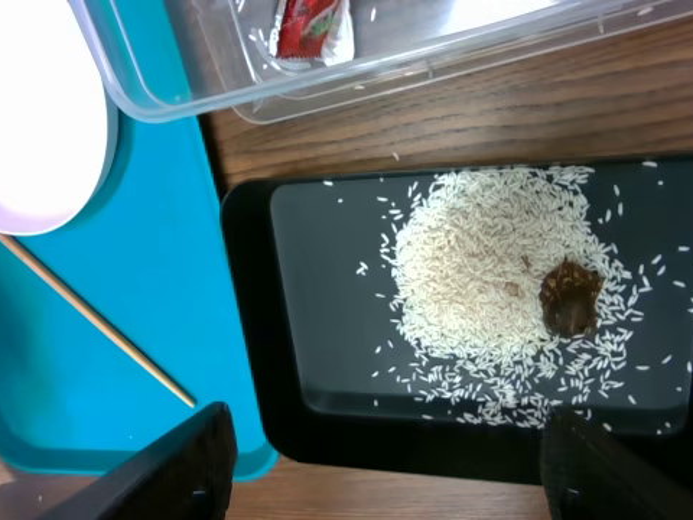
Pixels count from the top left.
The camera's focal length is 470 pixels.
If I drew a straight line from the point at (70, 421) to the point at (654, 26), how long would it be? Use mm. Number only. 510
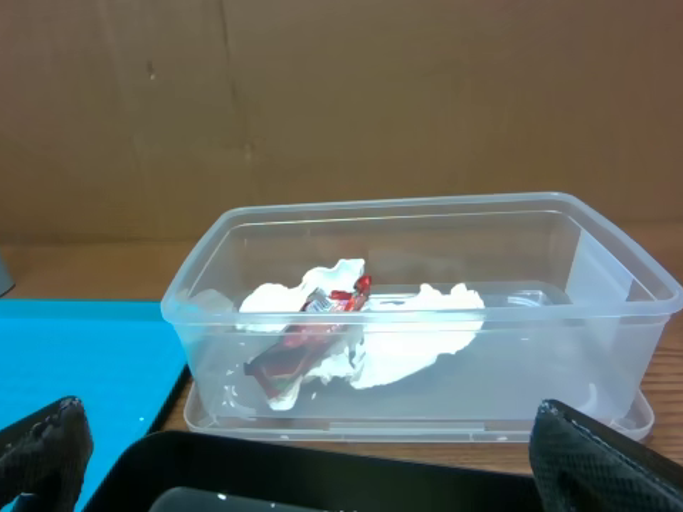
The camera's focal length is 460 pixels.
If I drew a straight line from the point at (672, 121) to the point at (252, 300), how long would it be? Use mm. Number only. 510
